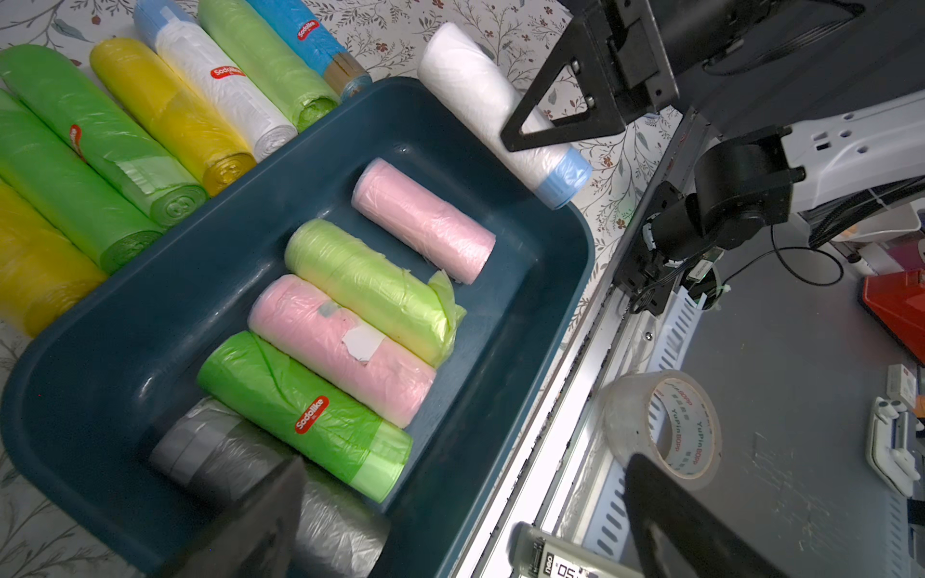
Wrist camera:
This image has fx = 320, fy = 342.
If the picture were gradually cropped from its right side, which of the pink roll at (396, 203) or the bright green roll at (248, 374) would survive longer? the bright green roll
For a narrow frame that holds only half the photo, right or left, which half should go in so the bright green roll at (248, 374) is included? left
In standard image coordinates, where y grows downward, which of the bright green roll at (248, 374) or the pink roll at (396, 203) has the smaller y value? the pink roll
